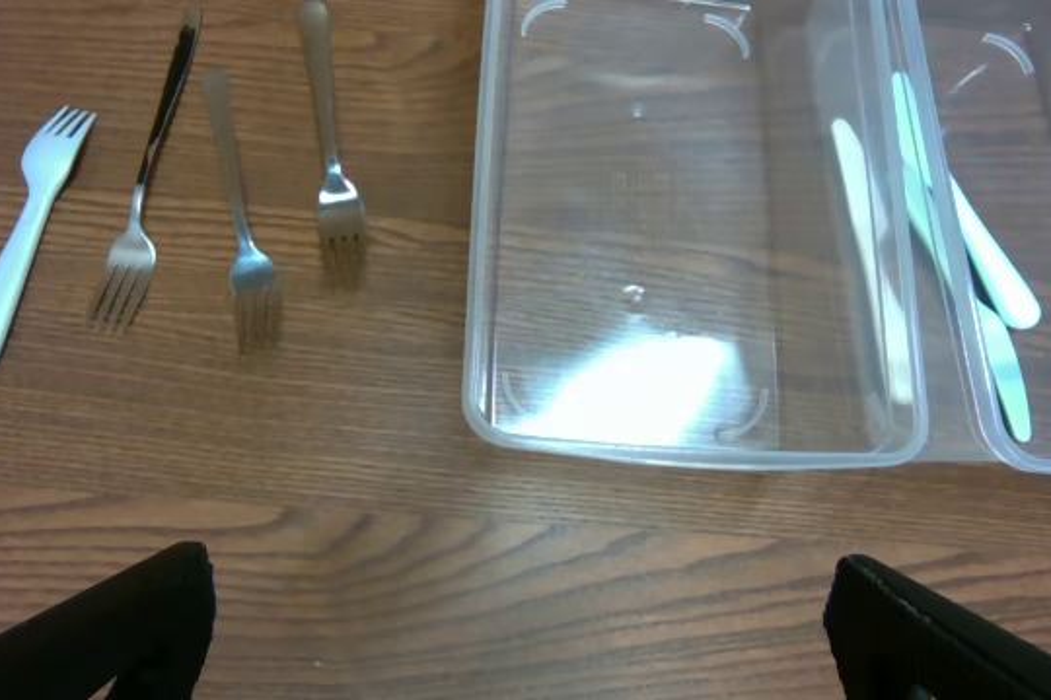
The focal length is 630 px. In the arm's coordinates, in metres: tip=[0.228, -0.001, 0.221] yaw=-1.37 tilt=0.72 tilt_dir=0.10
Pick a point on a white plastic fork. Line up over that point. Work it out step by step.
White plastic fork: at (51, 148)
Going straight down, the gripper lands at: (478, 534)
Offset right in the image ≈ -0.239 m
Offset up in the image ≈ 0.200 m
Image right, in the arm's axes = (cos(yaw), sin(yaw)) = (cos(-1.37), sin(-1.37)) = (0.199, -0.980)
Image up, in the arm's axes = (-sin(yaw), cos(yaw)) = (0.980, 0.199)
Move = offset right × image right + offset up × image up = -0.239 × (0.199, -0.980) + 0.200 × (0.980, 0.199) = (0.148, 0.274) m
New position = tip + move = (0.228, -0.001) + (0.148, 0.274) = (0.376, 0.273) m
Length of the move = √(0.148² + 0.274²) = 0.311 m
Lined up already (within 0.02 m)? 0.311 ≥ 0.02, so no
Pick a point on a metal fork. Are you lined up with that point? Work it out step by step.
Metal fork: at (135, 255)
Going straight down, the gripper lands at: (478, 534)
Offset right in the image ≈ -0.188 m
Offset up in the image ≈ 0.141 m
Image right, in the arm's axes = (cos(yaw), sin(yaw)) = (cos(-1.37), sin(-1.37)) = (0.199, -0.980)
Image up, in the arm's axes = (-sin(yaw), cos(yaw)) = (0.980, 0.199)
Move = offset right × image right + offset up × image up = -0.188 × (0.199, -0.980) + 0.141 × (0.980, 0.199) = (0.101, 0.212) m
New position = tip + move = (0.228, -0.001) + (0.101, 0.212) = (0.329, 0.211) m
Length of the move = √(0.101² + 0.212²) = 0.235 m
Lined up (within 0.02 m)? 0.235 ≥ 0.02, so no
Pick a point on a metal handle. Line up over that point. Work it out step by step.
Metal handle: at (324, 115)
Going straight down, the gripper lands at: (478, 534)
Offset right in the image ≈ -0.096 m
Offset up in the image ≈ 0.233 m
Image right, in the arm's axes = (cos(yaw), sin(yaw)) = (cos(-1.37), sin(-1.37)) = (0.199, -0.980)
Image up, in the arm's axes = (-sin(yaw), cos(yaw)) = (0.980, 0.199)
Move = offset right × image right + offset up × image up = -0.096 × (0.199, -0.980) + 0.233 × (0.980, 0.199) = (0.209, 0.140) m
New position = tip + move = (0.228, -0.001) + (0.209, 0.140) = (0.437, 0.139) m
Length of the move = √(0.209² + 0.140²) = 0.252 m
Lined up already (within 0.02 m)? 0.252 ≥ 0.02, so no
